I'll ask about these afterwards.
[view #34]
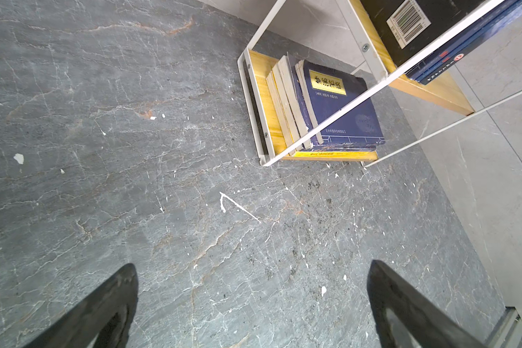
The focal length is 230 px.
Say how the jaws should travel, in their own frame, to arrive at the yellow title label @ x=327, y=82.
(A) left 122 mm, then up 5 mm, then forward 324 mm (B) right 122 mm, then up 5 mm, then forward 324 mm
B
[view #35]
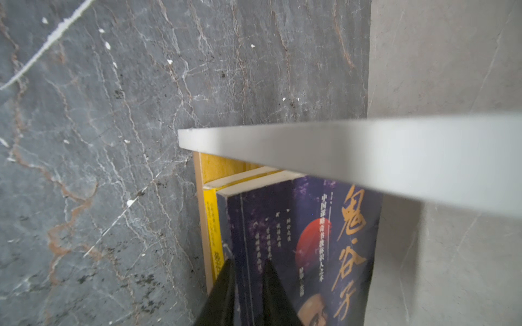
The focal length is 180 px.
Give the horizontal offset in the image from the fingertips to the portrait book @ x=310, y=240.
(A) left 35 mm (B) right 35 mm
B
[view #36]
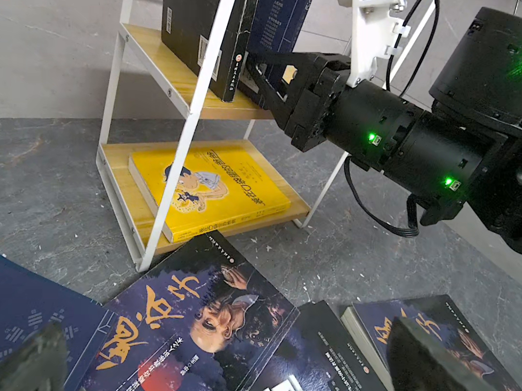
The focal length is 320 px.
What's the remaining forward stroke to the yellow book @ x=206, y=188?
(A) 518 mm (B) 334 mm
B
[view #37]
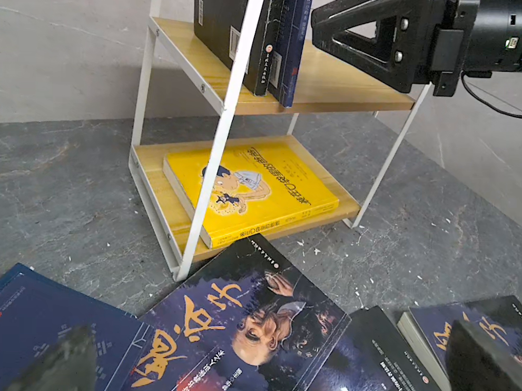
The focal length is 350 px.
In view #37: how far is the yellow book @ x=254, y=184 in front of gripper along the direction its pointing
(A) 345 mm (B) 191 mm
A
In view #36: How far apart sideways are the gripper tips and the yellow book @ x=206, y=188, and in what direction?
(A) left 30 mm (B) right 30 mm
A
